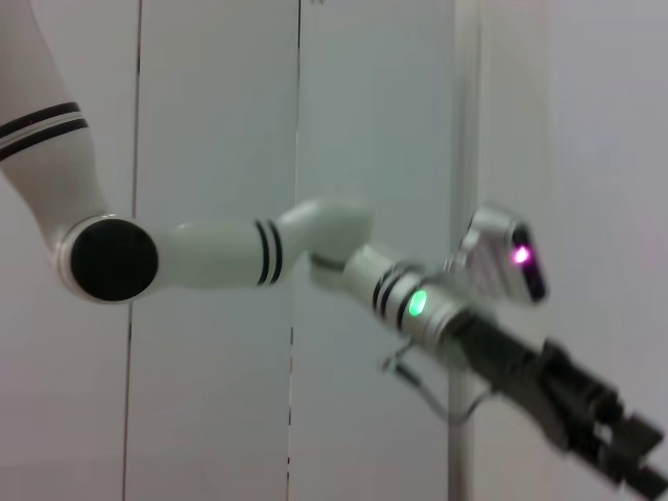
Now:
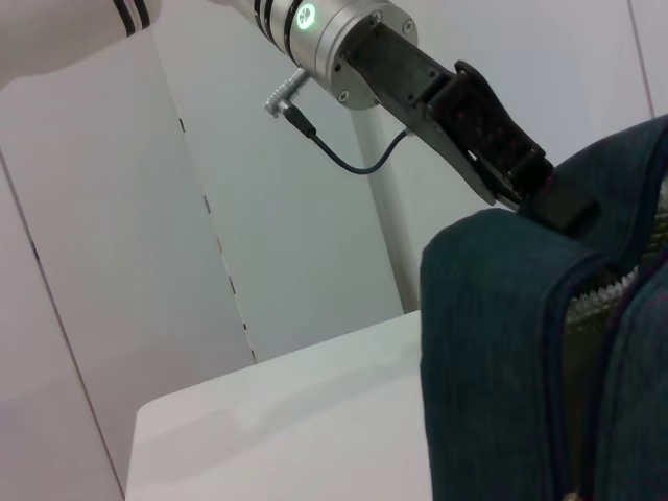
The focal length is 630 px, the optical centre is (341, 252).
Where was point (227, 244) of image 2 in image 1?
[297, 376]
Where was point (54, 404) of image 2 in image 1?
[92, 478]
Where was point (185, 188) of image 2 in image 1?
[277, 313]
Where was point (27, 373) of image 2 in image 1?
[80, 440]
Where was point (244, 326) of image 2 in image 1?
[287, 461]
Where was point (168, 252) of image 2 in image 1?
[242, 367]
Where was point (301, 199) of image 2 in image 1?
[378, 356]
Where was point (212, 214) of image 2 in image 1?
[293, 344]
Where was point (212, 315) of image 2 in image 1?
[261, 440]
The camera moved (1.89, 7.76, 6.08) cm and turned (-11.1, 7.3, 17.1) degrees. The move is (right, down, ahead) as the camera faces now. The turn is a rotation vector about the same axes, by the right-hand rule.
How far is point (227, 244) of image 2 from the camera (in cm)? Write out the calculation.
In image 1: (297, 376)
Lens distortion: small
Corrected for the turn = (297, 376) rotated by (11.1, -7.3, -17.1) degrees = (238, 274)
Shift in y = 274 - 244 = 30 px
Pixels from centre = 274 - 252 = 22 px
Depth = (focal length * move down - pixels from centre * move ahead) / shift = (630 * 7.76 - 22 * 6.08) / 30 = (4888.8 - 133.76) / 30 = 4755.04 / 30 = 158.5 cm
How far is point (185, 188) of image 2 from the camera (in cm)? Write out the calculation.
In image 1: (277, 313)
Lens distortion: small
Corrected for the turn = (277, 313) rotated by (11.1, -7.3, -17.1) degrees = (199, 221)
Shift in y = 221 - 188 = 33 px
Pixels from centre = 221 - 252 = -31 px
Depth = (focal length * move down - pixels from centre * move ahead) / shift = (630 * 7.76 - (-31) * 6.08) / 33 = (4888.8 - (-188.48)) / 33 = 5077.28 / 33 = 153.9 cm
